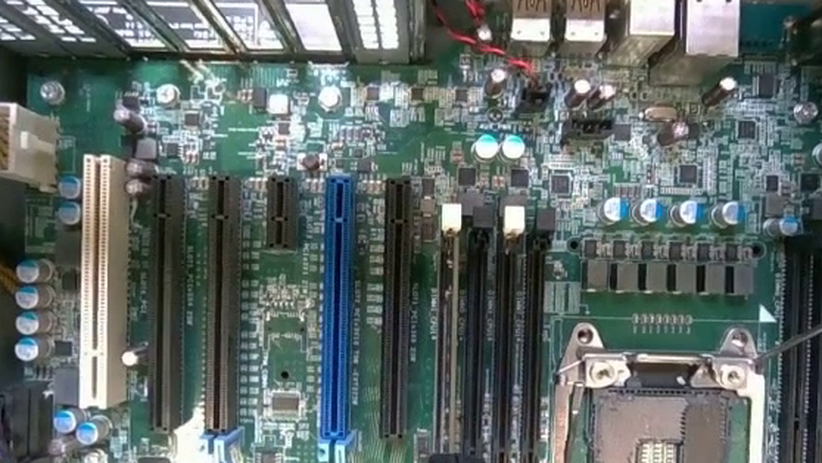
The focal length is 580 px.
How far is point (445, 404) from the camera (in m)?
0.208
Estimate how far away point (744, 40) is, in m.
0.201
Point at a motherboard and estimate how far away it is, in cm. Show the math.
Location: (327, 276)
Edge pixels: (26, 341), (783, 290)
Size in the image = √((783 - 26)² + (341 - 290)²) = 759 px
True size ≈ 27.0 cm
Distance from the camera = focal length × true size / size in the image = 580 × 27.0 / 759 = 20.6 cm
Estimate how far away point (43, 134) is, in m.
0.199
